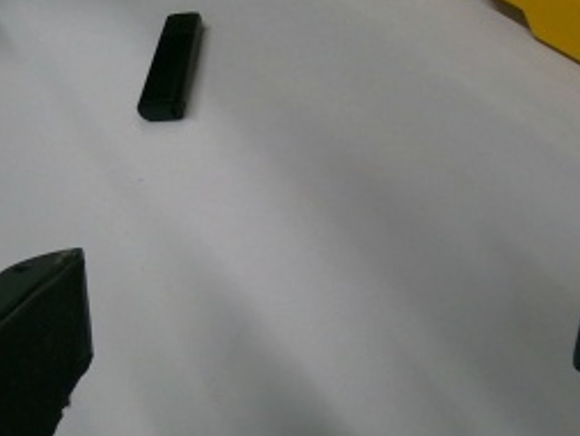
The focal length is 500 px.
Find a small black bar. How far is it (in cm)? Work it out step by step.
Position in the image: (161, 106)
Edge pixels: (152, 62), (193, 70)
Size in the image = √((193 − 152)² + (70 − 62)²) = 42 px
Physical size ≈ 1.8 cm
Depth = focal length × physical size / size in the image = 500 × 1.8 / 42 = 21.4 cm
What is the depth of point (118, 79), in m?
0.222
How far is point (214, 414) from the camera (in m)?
0.138
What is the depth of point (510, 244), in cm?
15.4
